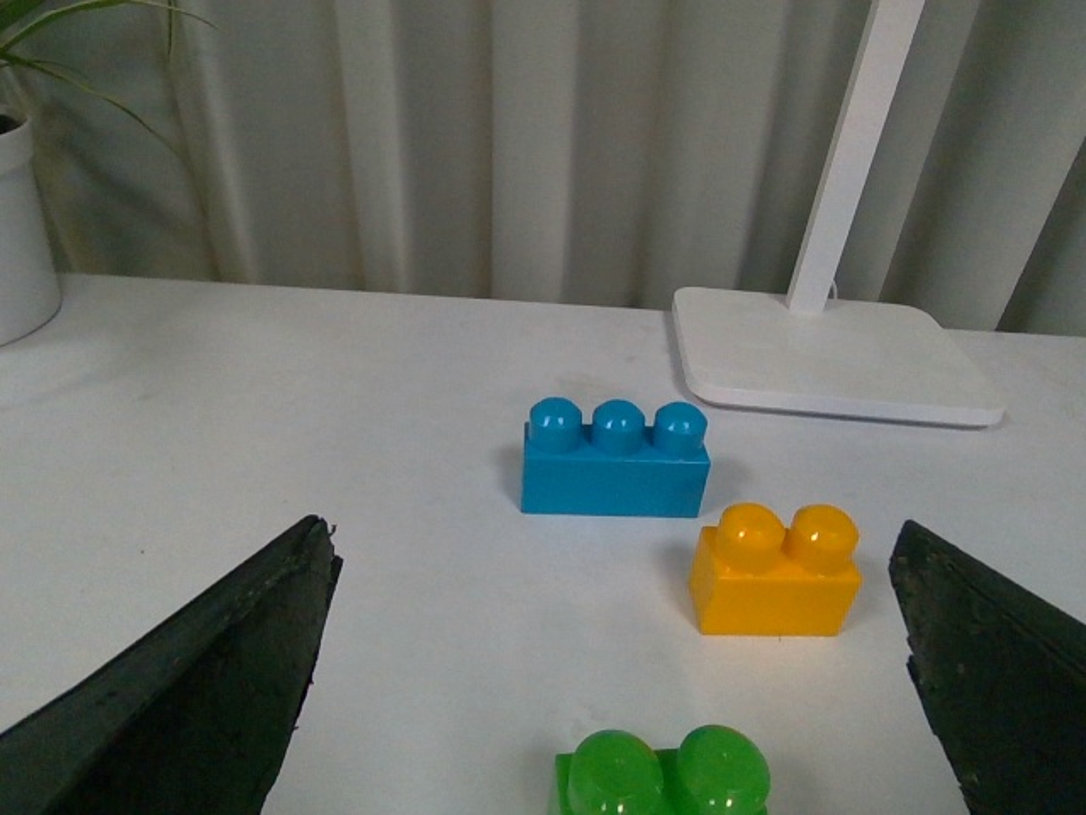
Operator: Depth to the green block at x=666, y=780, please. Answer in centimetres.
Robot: 20.6 centimetres
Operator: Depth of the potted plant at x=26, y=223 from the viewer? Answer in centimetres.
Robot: 46.8 centimetres
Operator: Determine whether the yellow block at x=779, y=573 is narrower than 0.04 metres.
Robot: No
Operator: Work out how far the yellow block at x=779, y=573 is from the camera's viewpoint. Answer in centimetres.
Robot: 28.4 centimetres
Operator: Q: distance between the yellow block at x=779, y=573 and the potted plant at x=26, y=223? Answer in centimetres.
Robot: 53.5 centimetres
